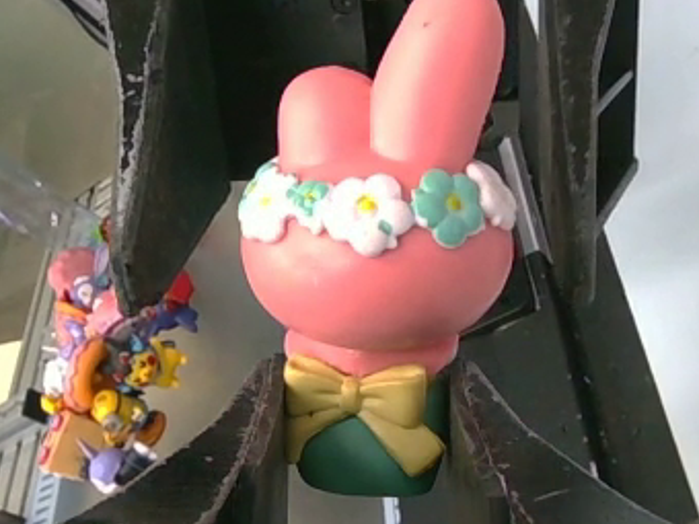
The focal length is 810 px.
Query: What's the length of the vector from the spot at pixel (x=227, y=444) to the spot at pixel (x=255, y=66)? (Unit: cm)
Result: 12.6 cm
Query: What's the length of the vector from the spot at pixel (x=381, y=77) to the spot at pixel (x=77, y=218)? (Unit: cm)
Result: 79.7 cm
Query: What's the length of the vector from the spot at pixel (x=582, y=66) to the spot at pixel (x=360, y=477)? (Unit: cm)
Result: 8.2 cm
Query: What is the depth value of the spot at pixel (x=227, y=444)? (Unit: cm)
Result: 9.8 cm
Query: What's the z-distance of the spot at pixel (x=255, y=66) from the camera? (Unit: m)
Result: 0.202 m
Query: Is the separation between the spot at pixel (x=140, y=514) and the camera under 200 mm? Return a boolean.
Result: true
